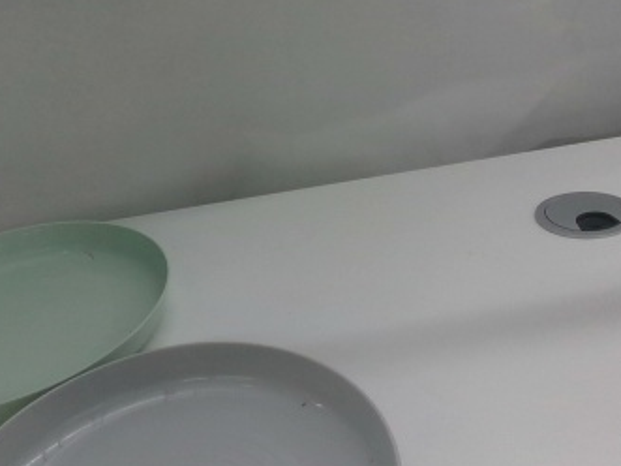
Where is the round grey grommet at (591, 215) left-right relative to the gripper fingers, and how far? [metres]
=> 0.186 to the right
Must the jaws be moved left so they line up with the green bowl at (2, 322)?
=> yep
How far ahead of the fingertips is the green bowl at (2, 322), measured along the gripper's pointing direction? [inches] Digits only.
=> 13.7
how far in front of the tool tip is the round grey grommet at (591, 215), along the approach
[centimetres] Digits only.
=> 38.6
